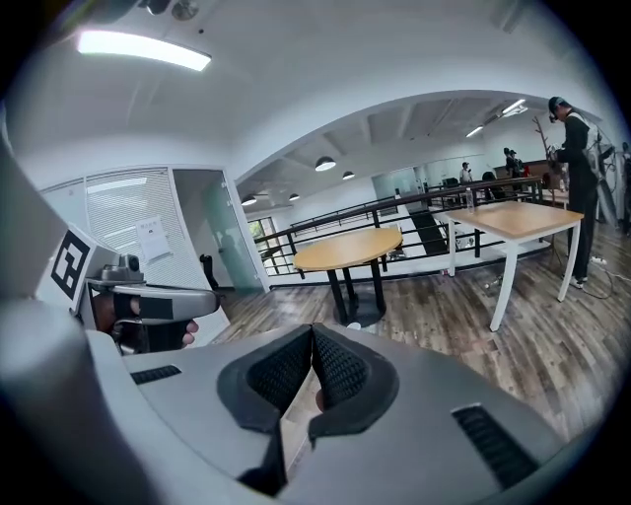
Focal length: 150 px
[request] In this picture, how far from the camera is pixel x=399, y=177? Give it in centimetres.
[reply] 621.5 cm
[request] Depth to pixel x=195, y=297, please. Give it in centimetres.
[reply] 11.4 cm
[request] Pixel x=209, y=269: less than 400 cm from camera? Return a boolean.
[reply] true
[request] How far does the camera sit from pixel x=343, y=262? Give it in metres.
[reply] 0.903 m
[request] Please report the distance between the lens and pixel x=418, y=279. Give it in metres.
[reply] 1.573 m
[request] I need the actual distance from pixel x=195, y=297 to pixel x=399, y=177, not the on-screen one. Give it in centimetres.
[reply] 823.0 cm
